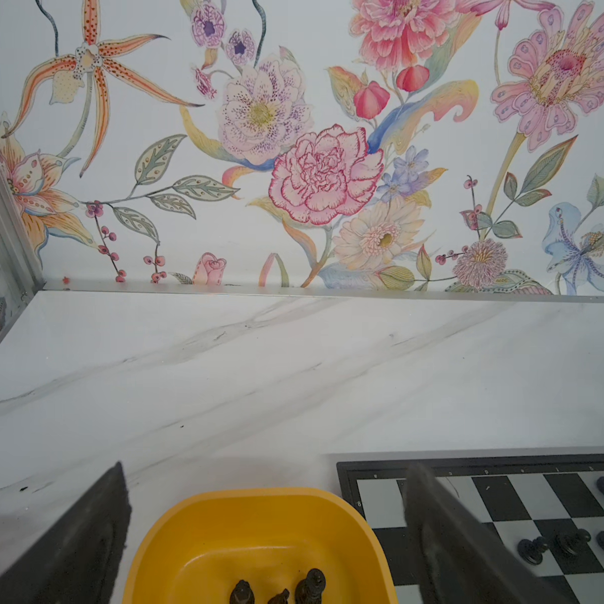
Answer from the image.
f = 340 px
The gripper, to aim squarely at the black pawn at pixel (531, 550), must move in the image down.
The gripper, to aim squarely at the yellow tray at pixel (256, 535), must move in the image down.
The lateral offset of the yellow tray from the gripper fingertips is 0.006 meters to the left.
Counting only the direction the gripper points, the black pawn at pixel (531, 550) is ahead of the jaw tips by 0.087 meters.
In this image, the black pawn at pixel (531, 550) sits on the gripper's right.
